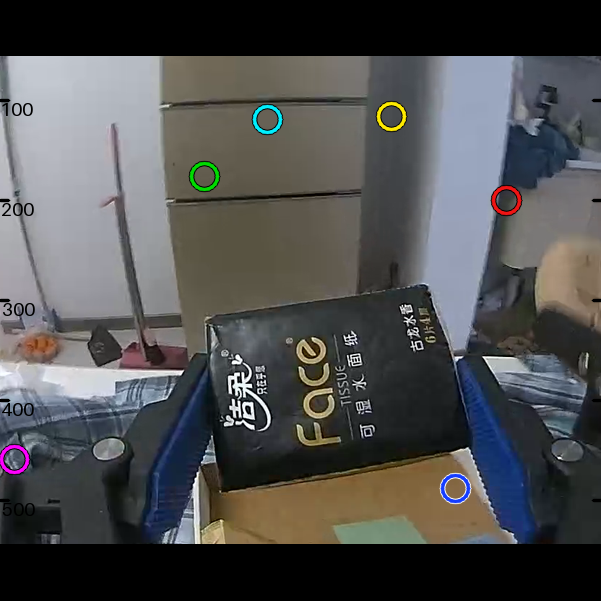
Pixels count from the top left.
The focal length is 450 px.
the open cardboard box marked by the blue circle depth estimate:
35.7 centimeters
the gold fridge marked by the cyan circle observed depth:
102.9 centimeters
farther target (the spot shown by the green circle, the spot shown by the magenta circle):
The spot shown by the green circle
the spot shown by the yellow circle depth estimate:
151.1 centimeters
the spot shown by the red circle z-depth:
138.9 centimeters
